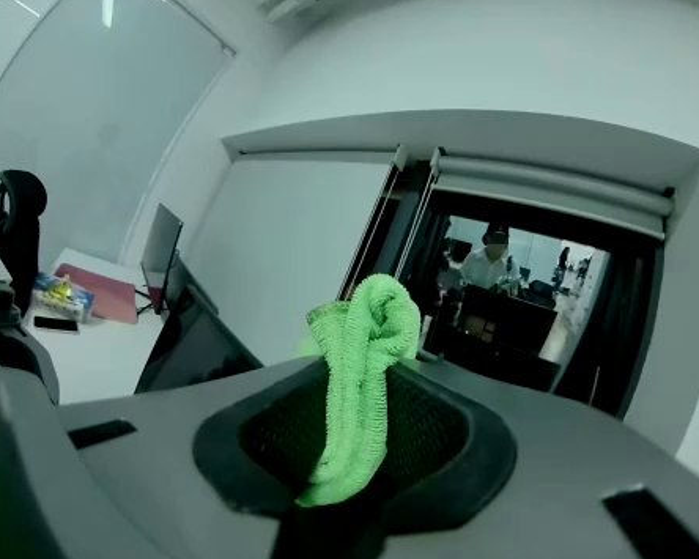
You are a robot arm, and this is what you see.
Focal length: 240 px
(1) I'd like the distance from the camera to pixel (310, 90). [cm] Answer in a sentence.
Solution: Pixel (310, 90) lies at roughly 89 cm from the camera.
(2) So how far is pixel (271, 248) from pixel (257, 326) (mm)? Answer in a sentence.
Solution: Pixel (257, 326) lies at a distance from pixel (271, 248) of about 327 mm.
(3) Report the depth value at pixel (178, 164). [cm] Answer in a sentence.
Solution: The distance from the camera to pixel (178, 164) is 124 cm.
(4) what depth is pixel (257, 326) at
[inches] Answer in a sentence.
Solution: The depth of pixel (257, 326) is 37 in.
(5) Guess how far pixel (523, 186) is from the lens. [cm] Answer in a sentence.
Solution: Measured from the camera, pixel (523, 186) is 54 cm away.
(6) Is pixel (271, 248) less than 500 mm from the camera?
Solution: No
